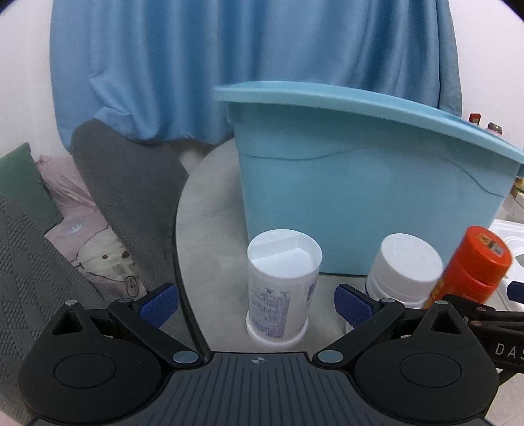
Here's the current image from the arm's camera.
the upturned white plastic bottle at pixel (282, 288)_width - 4.1 cm
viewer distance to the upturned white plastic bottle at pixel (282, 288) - 13.4 cm
